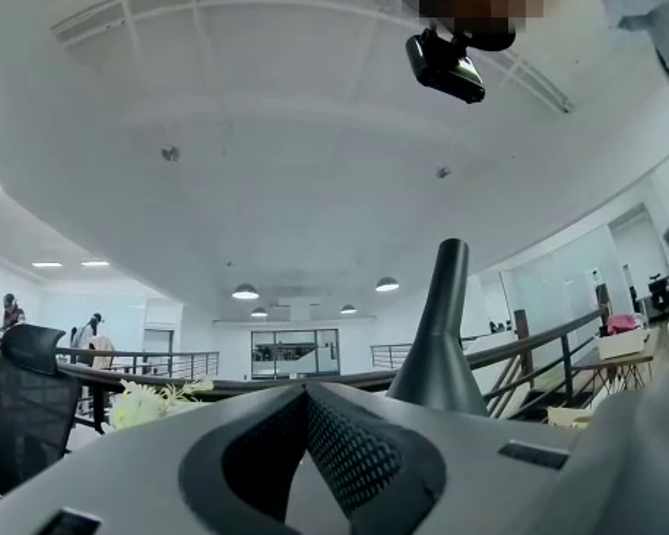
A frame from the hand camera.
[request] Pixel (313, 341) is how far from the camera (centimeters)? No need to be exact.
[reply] 774 centimeters
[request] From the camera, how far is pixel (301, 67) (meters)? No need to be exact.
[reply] 1.77 meters
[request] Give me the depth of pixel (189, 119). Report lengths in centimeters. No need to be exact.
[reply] 195 centimeters
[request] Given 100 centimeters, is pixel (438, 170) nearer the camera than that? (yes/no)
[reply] no
